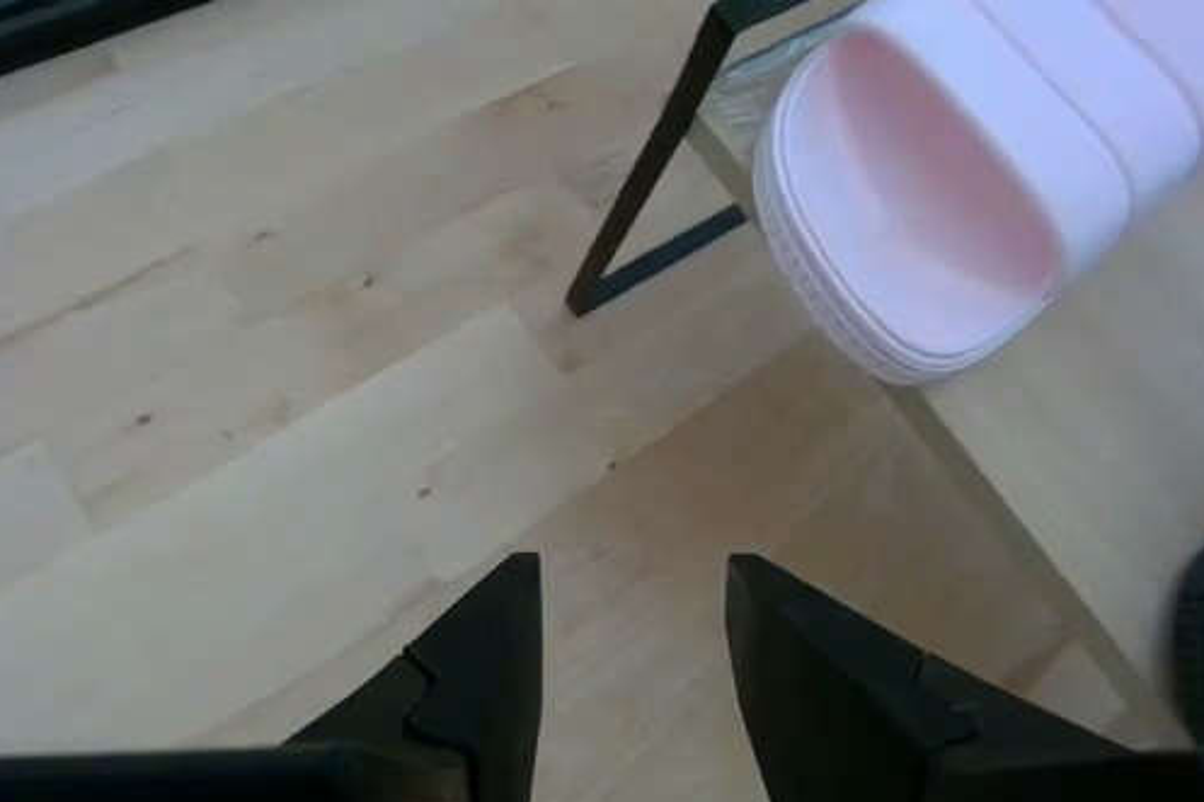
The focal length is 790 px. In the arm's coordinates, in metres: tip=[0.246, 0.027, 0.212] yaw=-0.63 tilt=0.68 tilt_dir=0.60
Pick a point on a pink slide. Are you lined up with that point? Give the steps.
Pink slide: pixel (989, 124)
Where the gripper would land if lowered straight down: (446, 639)
Error right in the image: about 0.107 m
Error up in the image: about 0.119 m
Image right, in the arm's axes = (cos(yaw), sin(yaw)) = (cos(-0.63), sin(-0.63)) = (0.808, -0.589)
Image up, in the arm's axes = (-sin(yaw), cos(yaw)) = (0.589, 0.808)
Move = error right * image right + error up * image up = 0.107 * (0.808, -0.589) + 0.119 * (0.589, 0.808) = (0.157, 0.033) m
Goal = tip + move = (0.246, 0.027) + (0.157, 0.033) = (0.403, 0.060) m
Length of the move = sqrt(0.157^2 + 0.033^2) = 0.160 m
Lined up (within 0.02 m)? 0.160 >= 0.02, so no
